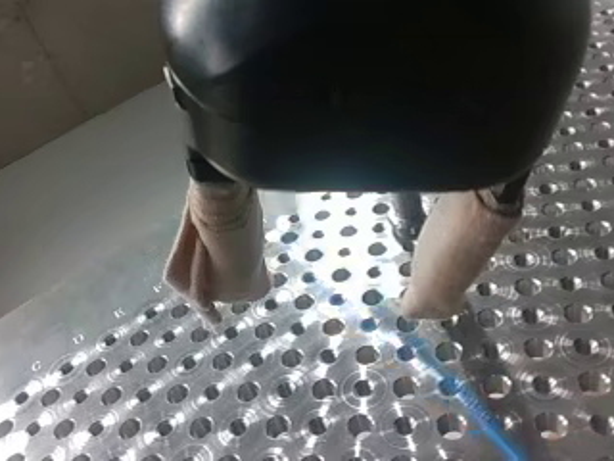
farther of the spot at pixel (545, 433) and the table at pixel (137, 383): the table at pixel (137, 383)
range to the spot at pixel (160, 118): 214.2 cm
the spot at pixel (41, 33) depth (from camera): 212.3 cm
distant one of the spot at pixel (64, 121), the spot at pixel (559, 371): the spot at pixel (64, 121)
